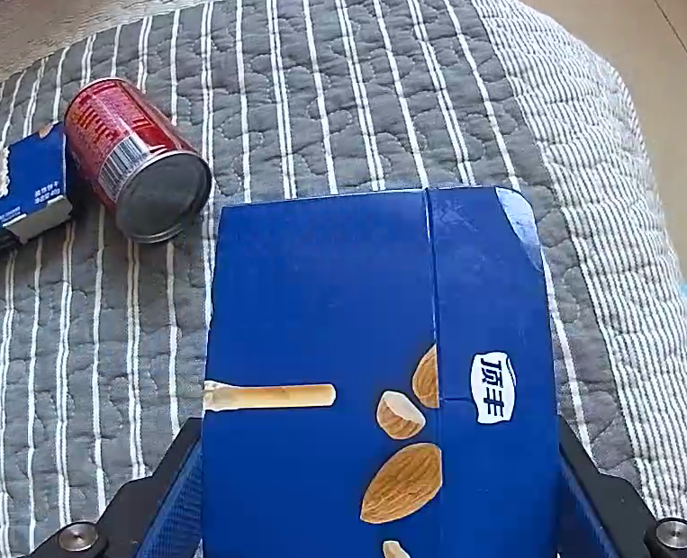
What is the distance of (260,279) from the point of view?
0.373 ft

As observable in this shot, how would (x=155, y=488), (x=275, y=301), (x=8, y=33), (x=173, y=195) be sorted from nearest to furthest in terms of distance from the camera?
1. (x=155, y=488)
2. (x=275, y=301)
3. (x=173, y=195)
4. (x=8, y=33)

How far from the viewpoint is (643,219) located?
23.5 centimetres

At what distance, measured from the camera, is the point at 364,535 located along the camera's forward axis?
9.2 cm

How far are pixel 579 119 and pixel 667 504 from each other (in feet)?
0.63

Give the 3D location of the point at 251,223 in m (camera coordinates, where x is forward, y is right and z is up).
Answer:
(0.118, -0.020, 0.012)

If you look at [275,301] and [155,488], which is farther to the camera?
[275,301]

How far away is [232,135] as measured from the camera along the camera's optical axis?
0.950 ft

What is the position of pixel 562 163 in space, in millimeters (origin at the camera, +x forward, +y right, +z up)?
(252, 106, 57)

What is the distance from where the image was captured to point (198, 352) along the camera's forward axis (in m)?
0.24

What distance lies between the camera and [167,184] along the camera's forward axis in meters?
0.24

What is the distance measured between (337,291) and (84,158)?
199 millimetres

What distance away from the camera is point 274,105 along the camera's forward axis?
0.29 m

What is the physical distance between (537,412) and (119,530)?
7.7 centimetres

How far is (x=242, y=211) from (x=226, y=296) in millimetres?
20

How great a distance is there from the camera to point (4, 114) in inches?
12.81

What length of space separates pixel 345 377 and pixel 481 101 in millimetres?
214

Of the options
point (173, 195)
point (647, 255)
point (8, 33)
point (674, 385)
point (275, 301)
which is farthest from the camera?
point (8, 33)

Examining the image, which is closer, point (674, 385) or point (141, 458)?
point (674, 385)

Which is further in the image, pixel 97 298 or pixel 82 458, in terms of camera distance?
pixel 97 298

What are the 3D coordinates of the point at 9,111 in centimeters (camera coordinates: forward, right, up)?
(32.6, -23.6, 11.7)

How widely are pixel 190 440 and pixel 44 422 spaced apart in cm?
18.7

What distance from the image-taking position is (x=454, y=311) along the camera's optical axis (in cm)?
10.5
